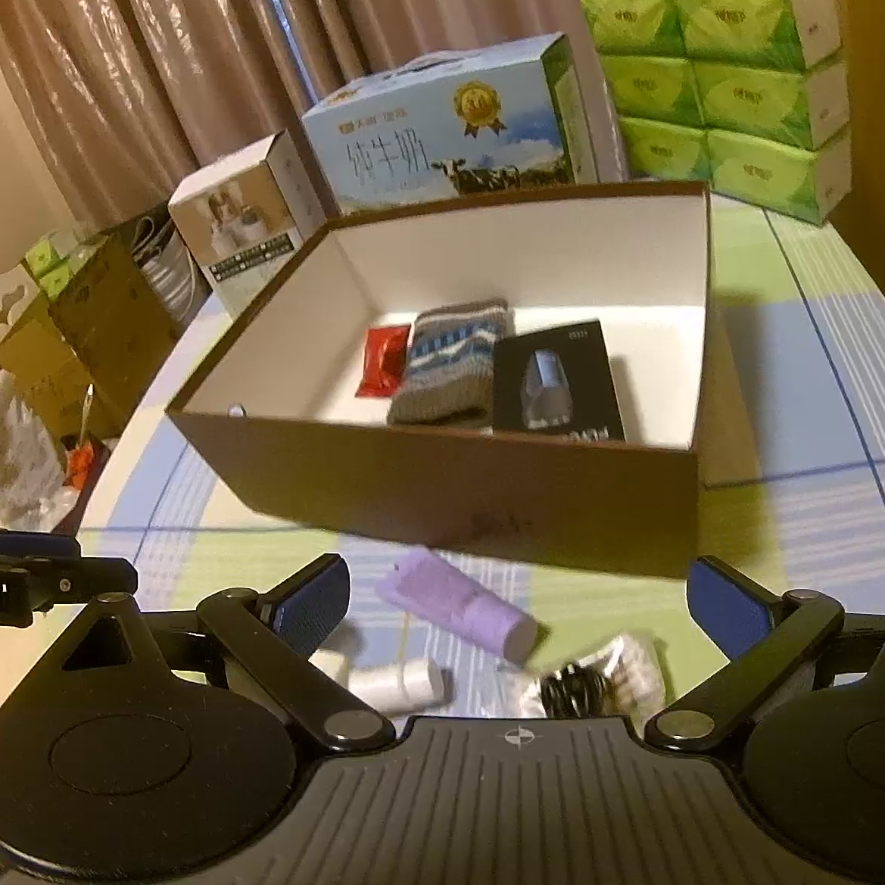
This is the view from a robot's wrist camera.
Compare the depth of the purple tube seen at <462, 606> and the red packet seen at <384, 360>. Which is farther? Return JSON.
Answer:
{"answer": "red packet"}
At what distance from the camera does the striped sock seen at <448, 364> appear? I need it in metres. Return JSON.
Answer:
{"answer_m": 0.429}
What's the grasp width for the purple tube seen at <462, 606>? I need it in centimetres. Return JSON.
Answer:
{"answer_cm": 3.3}
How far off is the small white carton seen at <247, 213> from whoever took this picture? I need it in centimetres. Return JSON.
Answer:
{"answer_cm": 53.7}
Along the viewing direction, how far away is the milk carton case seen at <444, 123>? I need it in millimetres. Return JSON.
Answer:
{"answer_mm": 492}
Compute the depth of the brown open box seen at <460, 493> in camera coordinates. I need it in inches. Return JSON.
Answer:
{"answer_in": 11.4}
